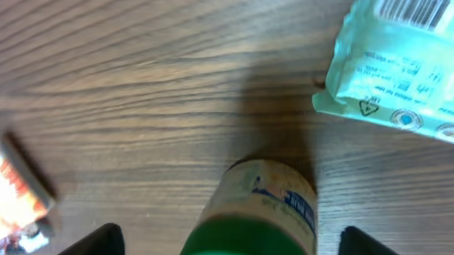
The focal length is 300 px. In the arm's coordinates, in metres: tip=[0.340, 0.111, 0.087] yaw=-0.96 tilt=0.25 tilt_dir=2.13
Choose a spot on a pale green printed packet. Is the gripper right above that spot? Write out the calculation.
Pale green printed packet: at (428, 75)
Going straight down, the gripper lands at: (273, 127)
Offset right in the picture: about 0.069 m
Offset up in the picture: about 0.041 m
Picture right, in the arm's axes = (cos(yaw), sin(yaw)) = (cos(-0.96), sin(-0.96)) = (0.574, -0.819)
Picture up, in the arm's axes = (-sin(yaw), cos(yaw)) = (0.819, 0.574)
Move = offset right * picture right + offset up * picture up = 0.069 * (0.574, -0.819) + 0.041 * (0.819, 0.574) = (0.073, -0.033) m
Target = tip + move = (0.340, 0.111) + (0.073, -0.033) = (0.413, 0.078) m
Distance to move = sqrt(0.073^2 + (-0.033)^2) = 0.080 m
Lined up (within 0.02 m)? 0.080 >= 0.02, so no
